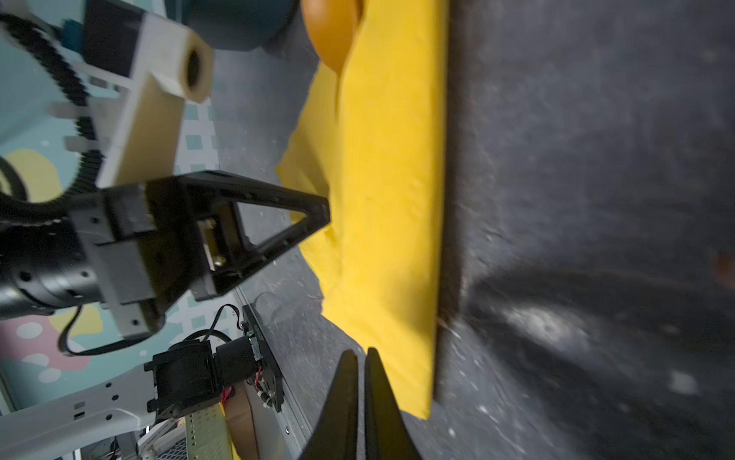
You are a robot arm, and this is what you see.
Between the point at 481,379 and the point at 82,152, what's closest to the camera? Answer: the point at 481,379
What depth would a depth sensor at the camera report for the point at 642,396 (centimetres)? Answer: roughly 6.1 cm
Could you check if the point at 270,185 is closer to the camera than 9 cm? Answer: no
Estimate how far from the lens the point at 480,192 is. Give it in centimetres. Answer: roughly 8.5 cm
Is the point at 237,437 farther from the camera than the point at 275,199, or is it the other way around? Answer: the point at 237,437
